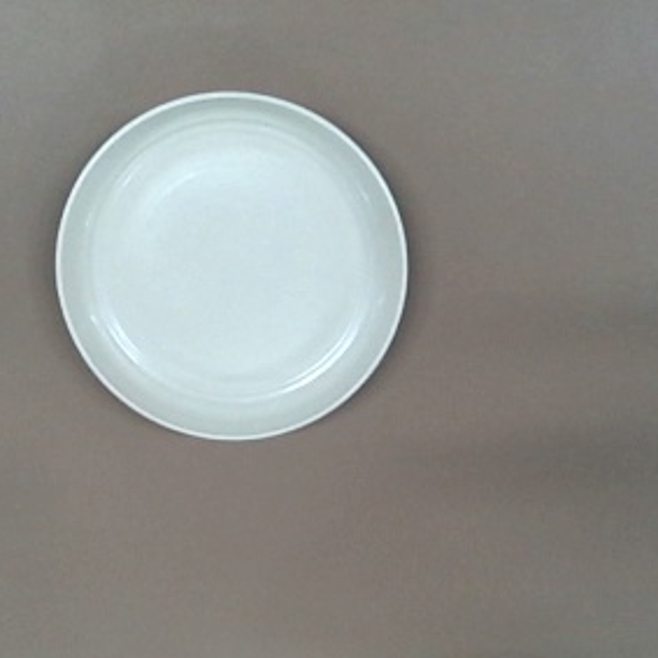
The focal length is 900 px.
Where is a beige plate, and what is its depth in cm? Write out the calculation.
Pixel: (231, 266)
Edges: (54, 267), (408, 267)
Size in the image = 408 − 54 = 354 px
Physical size ≈ 20.0 cm
Depth = focal length × physical size ÷ size in the image = 900 × 20.0 ÷ 354 = 50.8 cm
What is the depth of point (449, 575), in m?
0.587
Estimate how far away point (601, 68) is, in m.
0.499
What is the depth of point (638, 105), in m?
0.505
